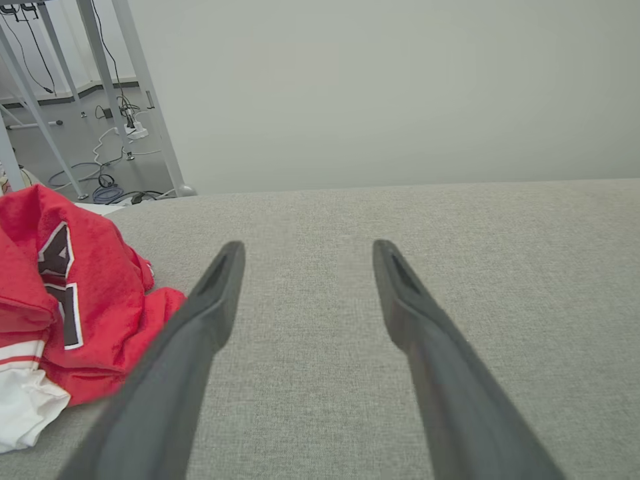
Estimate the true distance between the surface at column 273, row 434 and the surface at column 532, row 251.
28.9 centimeters.

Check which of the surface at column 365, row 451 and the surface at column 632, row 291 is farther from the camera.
The surface at column 632, row 291.

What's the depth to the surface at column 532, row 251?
33.0 centimeters.

